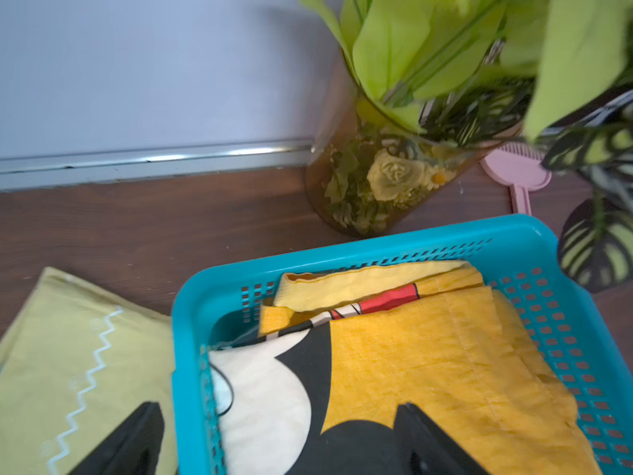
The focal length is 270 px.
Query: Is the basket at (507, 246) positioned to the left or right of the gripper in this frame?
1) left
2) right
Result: 2) right
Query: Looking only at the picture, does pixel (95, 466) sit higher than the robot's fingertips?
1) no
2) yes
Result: 1) no
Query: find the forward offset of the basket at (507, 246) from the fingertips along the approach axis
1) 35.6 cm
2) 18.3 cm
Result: 2) 18.3 cm
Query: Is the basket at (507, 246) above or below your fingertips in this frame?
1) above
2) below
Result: 1) above
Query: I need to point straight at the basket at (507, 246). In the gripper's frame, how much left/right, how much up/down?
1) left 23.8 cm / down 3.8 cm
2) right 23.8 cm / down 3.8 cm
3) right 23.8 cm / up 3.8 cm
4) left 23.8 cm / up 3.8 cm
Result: 2) right 23.8 cm / down 3.8 cm
